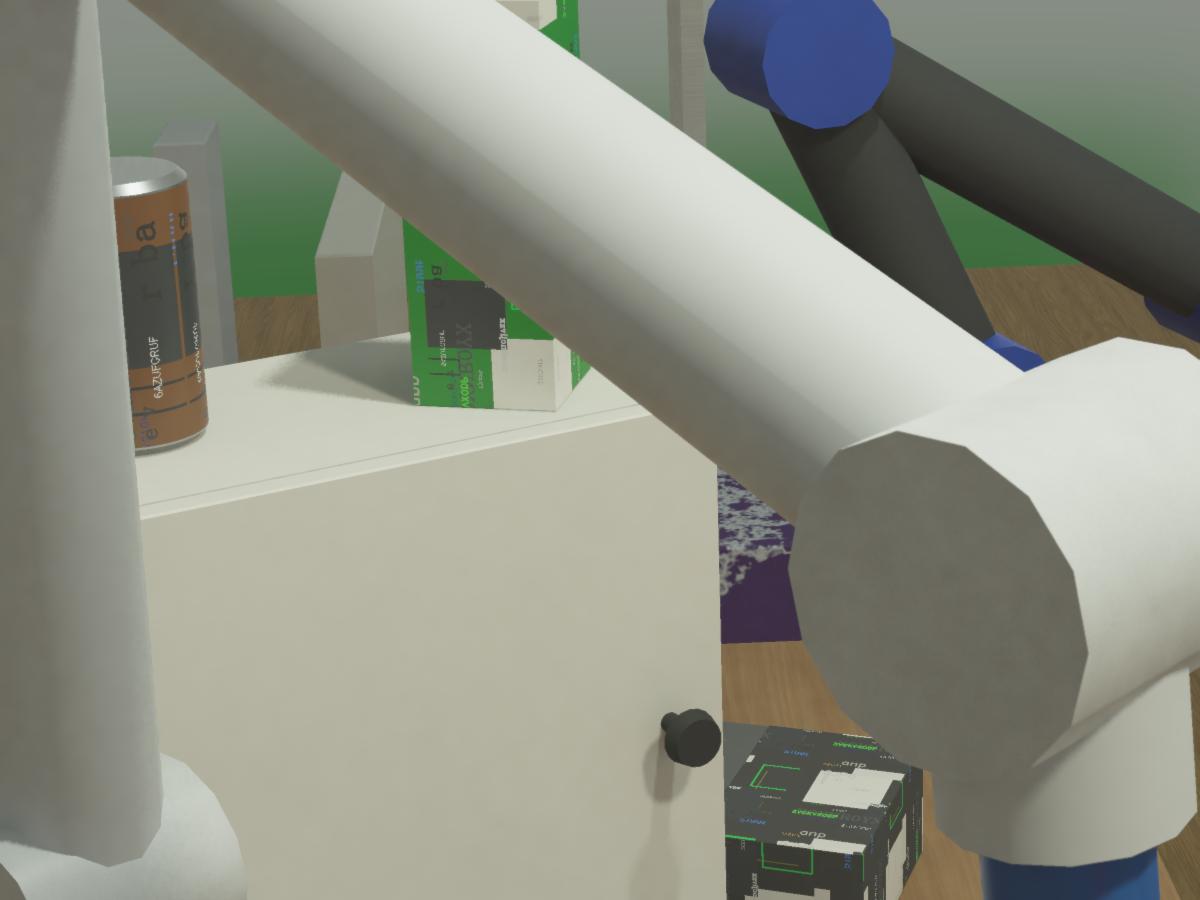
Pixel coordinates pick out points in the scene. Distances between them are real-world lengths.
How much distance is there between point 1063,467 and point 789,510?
9.0cm

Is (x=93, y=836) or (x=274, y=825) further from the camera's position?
(x=274, y=825)

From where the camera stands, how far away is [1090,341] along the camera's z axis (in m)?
5.38

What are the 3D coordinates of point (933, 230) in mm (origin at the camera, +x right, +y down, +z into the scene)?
(196, -129, 1520)

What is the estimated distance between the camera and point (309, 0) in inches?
29.66

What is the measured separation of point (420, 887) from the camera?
118.6 centimetres

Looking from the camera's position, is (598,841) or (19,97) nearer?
(19,97)

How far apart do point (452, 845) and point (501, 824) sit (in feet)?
0.08

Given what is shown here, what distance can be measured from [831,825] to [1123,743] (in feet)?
2.29

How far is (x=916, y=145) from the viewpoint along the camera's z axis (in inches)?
59.24

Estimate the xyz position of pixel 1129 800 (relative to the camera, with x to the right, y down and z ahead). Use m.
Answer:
(0.129, 0.086, 0.633)

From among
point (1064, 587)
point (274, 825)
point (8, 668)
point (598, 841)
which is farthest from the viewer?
point (598, 841)

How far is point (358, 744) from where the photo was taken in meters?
1.15

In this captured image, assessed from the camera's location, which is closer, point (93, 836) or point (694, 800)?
point (93, 836)

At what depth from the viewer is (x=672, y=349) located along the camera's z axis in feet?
2.21

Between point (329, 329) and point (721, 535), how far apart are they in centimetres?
91.0

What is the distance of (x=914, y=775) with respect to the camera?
54.64 inches

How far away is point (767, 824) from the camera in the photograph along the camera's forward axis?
1.32 meters

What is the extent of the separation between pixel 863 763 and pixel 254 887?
37.8 cm

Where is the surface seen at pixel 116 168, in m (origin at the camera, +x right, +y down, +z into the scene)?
(-0.212, -0.123, 1.136)

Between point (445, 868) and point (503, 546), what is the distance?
15.5 cm

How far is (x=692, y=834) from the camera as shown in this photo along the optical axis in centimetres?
125.4

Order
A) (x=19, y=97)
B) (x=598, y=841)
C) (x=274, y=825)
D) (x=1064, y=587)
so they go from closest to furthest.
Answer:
(x=1064, y=587) < (x=19, y=97) < (x=274, y=825) < (x=598, y=841)
